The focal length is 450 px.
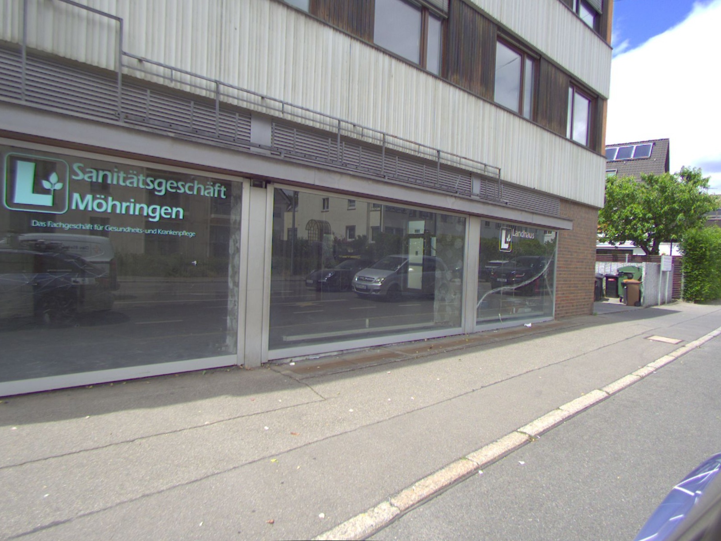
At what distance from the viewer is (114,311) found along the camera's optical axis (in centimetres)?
873

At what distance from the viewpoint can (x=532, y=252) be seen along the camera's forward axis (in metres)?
15.2

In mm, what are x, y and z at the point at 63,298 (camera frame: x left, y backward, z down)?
(7221, -10430, 660)

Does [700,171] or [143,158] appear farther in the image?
[700,171]

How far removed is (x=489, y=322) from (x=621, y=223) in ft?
52.7

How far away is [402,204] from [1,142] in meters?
5.40

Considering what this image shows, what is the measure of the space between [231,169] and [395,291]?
43.6 feet

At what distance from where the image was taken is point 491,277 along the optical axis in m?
15.7

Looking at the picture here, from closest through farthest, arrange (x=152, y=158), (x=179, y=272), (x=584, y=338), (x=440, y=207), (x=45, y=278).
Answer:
(x=152, y=158) → (x=440, y=207) → (x=584, y=338) → (x=179, y=272) → (x=45, y=278)

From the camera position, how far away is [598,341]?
888cm

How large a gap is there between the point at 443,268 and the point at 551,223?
3363 millimetres

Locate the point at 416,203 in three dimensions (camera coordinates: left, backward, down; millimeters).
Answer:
(-963, -7853, -1122)

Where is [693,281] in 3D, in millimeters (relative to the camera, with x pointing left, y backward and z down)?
(-13887, -19779, 420)

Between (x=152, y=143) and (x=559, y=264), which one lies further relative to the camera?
(x=559, y=264)

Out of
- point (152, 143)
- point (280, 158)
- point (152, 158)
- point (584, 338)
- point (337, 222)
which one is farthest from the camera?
point (337, 222)

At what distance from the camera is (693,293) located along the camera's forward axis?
64.5 feet

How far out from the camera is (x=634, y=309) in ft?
50.5

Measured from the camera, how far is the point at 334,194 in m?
6.45

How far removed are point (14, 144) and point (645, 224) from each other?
2338 centimetres

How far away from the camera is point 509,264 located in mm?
15172

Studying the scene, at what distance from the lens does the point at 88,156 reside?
4363 millimetres

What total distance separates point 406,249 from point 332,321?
10.3 meters
